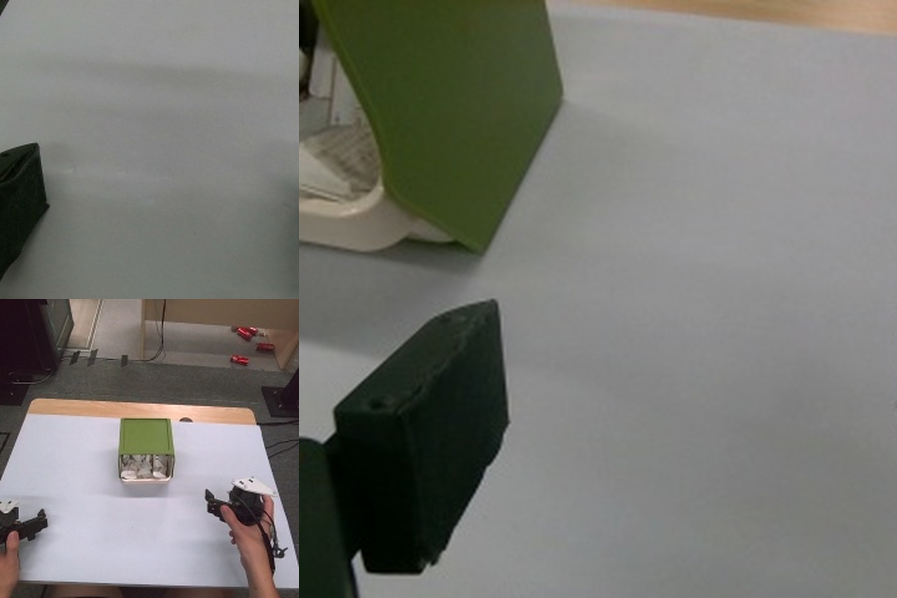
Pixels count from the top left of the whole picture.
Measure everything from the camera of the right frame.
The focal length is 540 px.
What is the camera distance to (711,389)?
197mm

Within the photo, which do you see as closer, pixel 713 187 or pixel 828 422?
pixel 828 422

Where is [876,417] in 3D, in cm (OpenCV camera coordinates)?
(9.8, 4.2, 18.2)

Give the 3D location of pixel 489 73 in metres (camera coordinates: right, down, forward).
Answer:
(-0.044, -0.093, 0.230)

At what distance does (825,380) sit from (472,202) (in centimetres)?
15.7

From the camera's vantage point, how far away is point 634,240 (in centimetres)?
24.4

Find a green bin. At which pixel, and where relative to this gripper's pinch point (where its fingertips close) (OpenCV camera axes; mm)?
(449, 101), offset (-75, -79, 95)

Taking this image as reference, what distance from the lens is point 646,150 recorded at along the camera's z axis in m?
0.277

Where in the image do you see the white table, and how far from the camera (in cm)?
[828, 187], 24.6 cm

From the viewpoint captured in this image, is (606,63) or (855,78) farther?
(606,63)

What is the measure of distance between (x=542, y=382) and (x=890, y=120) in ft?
0.728

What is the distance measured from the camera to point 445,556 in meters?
0.179

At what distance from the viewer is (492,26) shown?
0.226 metres

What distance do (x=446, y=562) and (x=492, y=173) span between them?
0.153 metres

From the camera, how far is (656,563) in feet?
0.548

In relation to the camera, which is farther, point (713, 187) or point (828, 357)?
point (713, 187)

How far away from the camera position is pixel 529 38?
0.259 metres

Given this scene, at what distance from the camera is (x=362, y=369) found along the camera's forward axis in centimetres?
22.5

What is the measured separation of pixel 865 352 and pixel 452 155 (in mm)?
174
